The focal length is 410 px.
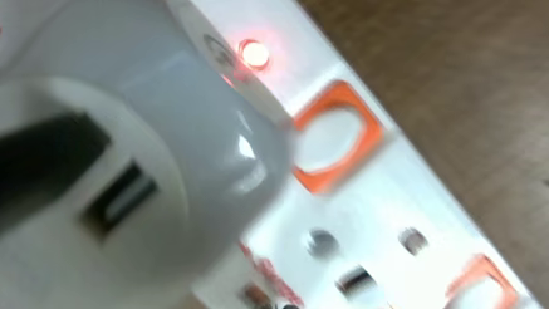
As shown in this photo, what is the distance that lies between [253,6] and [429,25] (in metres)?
0.047

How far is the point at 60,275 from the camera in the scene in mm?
66

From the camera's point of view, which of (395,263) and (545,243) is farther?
(545,243)

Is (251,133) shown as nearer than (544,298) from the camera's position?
Yes

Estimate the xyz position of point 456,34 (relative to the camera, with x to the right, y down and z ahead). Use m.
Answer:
(0.045, -0.030, 0.102)

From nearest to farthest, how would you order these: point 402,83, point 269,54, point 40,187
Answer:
point 40,187 → point 269,54 → point 402,83

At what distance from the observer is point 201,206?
6.2 cm

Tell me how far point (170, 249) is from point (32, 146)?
2.6cm

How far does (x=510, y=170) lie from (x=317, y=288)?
63mm

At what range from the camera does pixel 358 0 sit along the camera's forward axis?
0.102 m

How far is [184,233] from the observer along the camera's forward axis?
0.209ft

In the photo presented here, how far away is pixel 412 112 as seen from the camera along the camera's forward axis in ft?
0.357

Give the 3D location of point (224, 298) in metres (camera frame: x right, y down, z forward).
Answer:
(-0.013, 0.037, 0.102)

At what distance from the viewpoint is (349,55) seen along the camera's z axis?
10.7 cm

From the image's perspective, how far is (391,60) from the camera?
0.106 m

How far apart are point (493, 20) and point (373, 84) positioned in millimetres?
32

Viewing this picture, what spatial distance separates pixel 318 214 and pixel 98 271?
0.046 meters

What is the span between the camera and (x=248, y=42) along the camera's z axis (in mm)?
84

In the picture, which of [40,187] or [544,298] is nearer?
[40,187]

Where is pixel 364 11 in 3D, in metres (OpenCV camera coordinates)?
(0.023, -0.035, 0.103)

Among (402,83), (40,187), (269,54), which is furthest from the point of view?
(402,83)

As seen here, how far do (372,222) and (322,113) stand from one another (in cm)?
2.7

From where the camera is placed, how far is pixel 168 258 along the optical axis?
0.217 feet
